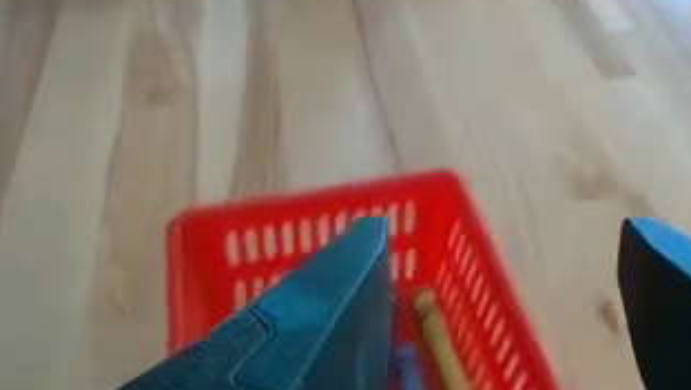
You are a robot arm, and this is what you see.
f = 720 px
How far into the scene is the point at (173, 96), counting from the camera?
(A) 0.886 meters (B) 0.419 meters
(B)

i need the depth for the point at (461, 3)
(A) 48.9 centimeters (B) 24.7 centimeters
(A)

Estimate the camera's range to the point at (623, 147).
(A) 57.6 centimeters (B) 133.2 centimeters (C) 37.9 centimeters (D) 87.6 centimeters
(C)

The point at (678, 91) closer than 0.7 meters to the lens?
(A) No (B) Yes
(B)

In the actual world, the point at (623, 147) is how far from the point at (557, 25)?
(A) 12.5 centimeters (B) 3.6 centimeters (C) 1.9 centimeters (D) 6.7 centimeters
(A)

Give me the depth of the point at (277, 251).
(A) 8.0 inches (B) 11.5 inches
(B)

